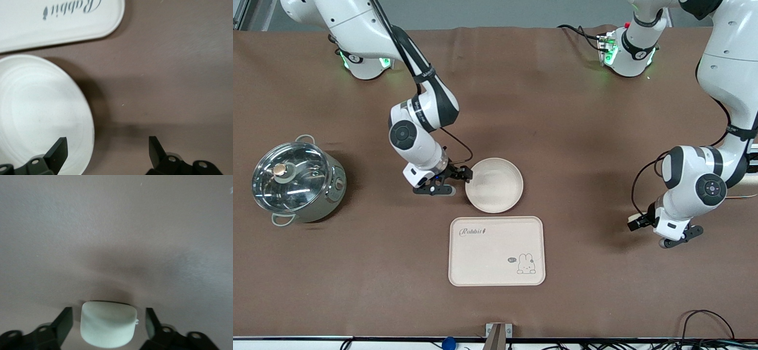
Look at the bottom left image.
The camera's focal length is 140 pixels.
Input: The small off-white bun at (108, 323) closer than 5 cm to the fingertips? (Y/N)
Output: Y
